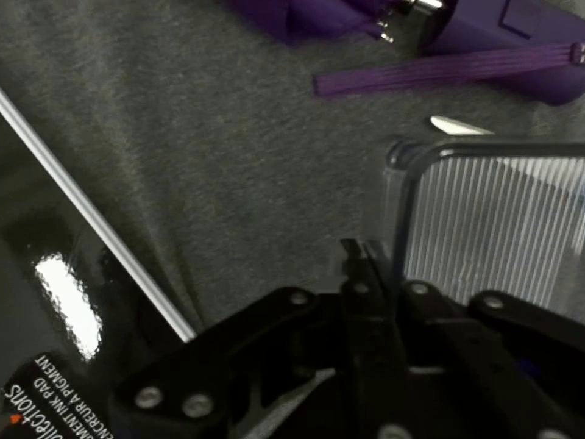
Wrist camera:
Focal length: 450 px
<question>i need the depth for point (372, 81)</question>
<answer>22.0 centimeters</answer>
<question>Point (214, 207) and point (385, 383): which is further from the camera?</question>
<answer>point (214, 207)</answer>
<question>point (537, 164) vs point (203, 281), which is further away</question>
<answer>point (203, 281)</answer>
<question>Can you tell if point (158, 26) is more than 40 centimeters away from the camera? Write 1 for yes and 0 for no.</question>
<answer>0</answer>
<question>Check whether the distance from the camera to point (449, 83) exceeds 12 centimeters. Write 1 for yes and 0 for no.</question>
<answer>1</answer>
